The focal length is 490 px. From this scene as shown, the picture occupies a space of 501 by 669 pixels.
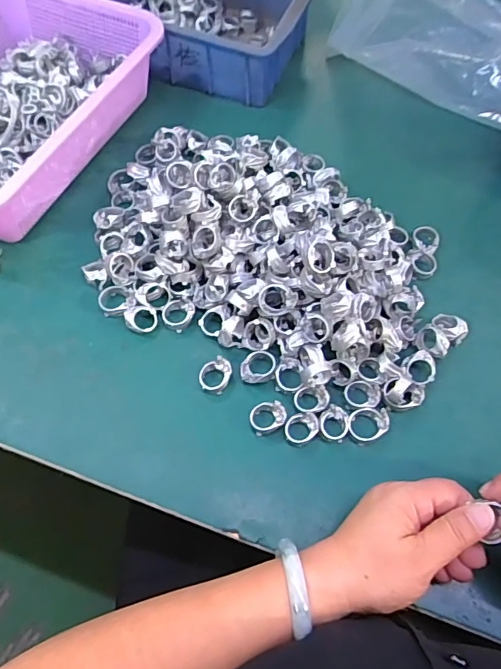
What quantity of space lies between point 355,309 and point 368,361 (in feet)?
0.16

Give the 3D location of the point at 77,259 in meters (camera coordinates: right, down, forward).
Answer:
(-0.163, -0.071, 0.470)

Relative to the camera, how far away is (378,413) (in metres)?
0.38

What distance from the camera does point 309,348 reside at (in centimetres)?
39.6

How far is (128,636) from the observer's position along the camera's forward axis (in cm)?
26.3

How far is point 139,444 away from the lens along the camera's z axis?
0.38 metres

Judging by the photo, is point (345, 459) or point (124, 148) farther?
point (124, 148)

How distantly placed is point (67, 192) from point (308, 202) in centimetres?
24.9

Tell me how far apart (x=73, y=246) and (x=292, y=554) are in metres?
0.34

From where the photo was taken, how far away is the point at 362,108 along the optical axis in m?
0.56

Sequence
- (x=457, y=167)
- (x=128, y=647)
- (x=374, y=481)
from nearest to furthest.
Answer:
(x=128, y=647), (x=374, y=481), (x=457, y=167)

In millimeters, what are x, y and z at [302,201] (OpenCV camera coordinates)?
(48, -122, 452)

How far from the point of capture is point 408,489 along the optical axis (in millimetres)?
305

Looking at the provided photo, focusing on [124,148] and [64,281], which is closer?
[64,281]

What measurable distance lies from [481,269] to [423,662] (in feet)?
1.13

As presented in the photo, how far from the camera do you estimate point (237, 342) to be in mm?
421

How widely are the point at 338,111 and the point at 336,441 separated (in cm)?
38.5

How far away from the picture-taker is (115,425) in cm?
38.5

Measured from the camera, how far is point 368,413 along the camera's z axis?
0.39 metres

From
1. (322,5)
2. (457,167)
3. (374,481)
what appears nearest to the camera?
(374,481)

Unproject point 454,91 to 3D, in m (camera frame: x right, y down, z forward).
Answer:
(0.222, -0.264, 0.533)

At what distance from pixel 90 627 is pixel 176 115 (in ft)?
1.67
